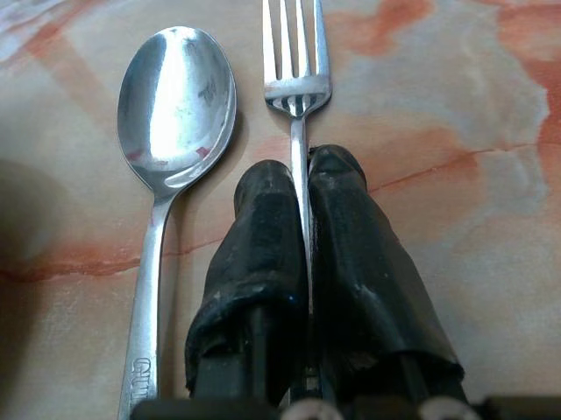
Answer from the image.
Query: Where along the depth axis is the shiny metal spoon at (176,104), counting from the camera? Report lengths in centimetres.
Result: It's roughly 11.1 cm from the lens.
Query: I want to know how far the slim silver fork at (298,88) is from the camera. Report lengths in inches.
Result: The depth is 5.1 in.
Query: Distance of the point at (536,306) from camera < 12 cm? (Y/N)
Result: Y
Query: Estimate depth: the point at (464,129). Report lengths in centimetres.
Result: It's roughly 11.0 cm from the lens.
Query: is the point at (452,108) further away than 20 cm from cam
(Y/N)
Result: N
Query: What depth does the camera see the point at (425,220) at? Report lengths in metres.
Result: That's 0.097 m.
